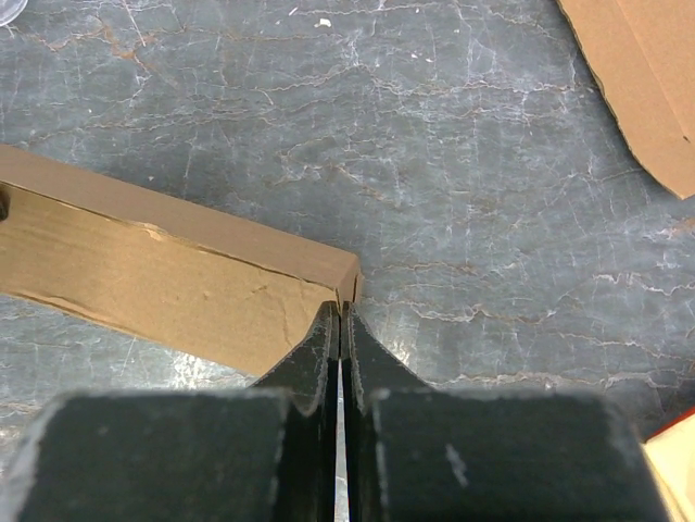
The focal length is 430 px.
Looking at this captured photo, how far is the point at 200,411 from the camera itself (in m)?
0.033

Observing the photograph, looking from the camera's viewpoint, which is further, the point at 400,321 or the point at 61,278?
the point at 400,321

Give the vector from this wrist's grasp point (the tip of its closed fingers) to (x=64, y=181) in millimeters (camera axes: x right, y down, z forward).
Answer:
(-114, -52, 25)

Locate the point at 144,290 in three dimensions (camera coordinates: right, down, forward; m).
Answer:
(-0.080, 0.012, 0.169)

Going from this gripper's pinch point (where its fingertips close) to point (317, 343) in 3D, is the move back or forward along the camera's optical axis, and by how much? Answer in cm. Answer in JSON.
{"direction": "back", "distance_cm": 4.3}

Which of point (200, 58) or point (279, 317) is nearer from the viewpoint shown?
point (279, 317)

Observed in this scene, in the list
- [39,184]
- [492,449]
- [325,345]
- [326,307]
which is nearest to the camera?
[492,449]

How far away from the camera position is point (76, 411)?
0.033 meters

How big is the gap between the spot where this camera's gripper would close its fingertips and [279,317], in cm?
2.4

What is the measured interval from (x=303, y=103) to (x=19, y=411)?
26.2cm

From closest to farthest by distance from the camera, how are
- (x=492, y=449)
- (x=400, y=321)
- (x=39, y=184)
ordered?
(x=492, y=449)
(x=39, y=184)
(x=400, y=321)

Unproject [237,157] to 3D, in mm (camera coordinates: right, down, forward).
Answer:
(-70, -68, 275)

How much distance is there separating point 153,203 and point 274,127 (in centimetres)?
13.0

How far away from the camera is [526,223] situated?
0.271m

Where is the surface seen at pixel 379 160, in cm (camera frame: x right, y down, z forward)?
(2.2, -6.6, 27.5)

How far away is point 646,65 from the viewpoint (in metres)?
0.280

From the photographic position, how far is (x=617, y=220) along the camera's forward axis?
0.891 ft

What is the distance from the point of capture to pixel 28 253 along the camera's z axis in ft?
0.575

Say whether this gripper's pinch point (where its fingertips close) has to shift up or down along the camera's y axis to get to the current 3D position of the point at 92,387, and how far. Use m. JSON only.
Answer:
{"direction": "down", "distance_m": 0.060}

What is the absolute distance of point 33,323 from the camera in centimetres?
26.4

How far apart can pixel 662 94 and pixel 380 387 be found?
314mm

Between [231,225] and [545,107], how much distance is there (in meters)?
0.229

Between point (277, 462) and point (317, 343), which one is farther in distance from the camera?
point (317, 343)

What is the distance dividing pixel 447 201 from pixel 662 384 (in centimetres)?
17.5

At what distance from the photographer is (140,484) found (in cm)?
3.0

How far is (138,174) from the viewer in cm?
27.4

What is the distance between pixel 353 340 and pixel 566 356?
0.209 meters
